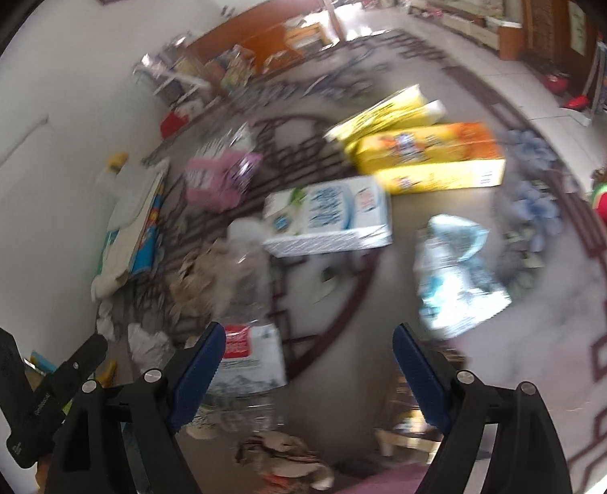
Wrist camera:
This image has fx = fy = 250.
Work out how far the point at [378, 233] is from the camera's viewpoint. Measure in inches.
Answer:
7.4 in
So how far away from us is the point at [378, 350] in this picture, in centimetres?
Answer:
17.5 cm
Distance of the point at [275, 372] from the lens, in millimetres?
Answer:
170 mm
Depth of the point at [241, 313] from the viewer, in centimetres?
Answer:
20.6 cm
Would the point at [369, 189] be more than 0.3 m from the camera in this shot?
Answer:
nope
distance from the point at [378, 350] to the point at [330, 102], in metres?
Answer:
0.345 m
